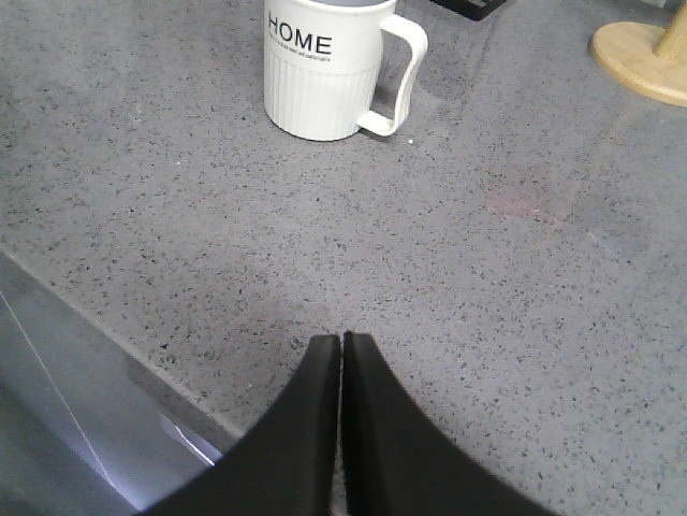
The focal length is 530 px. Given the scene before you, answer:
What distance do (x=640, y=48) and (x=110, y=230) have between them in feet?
1.643

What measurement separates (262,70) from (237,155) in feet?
0.334

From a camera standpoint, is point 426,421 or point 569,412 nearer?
point 426,421

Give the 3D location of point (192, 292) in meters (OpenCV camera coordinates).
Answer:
(-0.076, 0.024, 0.273)

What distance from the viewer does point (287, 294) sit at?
280 millimetres

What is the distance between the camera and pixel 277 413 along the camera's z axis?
8.2 centimetres

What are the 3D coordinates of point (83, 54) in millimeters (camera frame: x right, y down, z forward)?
(-189, -140, 392)

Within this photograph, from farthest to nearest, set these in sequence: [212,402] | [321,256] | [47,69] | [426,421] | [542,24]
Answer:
[542,24]
[47,69]
[321,256]
[212,402]
[426,421]

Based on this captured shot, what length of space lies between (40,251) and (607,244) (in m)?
0.333

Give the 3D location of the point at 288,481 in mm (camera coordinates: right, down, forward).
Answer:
(-6, 28, 63)

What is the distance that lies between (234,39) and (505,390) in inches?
13.36

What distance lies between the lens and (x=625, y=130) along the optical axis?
17.01 inches

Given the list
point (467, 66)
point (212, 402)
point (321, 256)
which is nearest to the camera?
point (212, 402)

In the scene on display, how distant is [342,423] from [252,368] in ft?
0.529

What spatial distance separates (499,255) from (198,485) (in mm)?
281

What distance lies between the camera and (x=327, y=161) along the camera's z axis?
1.165 feet

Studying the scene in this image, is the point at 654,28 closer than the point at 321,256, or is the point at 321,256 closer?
the point at 321,256

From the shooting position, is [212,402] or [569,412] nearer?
[212,402]

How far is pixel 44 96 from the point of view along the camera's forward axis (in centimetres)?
35.7

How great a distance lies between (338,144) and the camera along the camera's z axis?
0.368 meters

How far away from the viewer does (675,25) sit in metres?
0.488

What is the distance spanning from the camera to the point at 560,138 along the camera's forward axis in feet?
1.351

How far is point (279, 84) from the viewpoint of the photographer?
13.61 inches
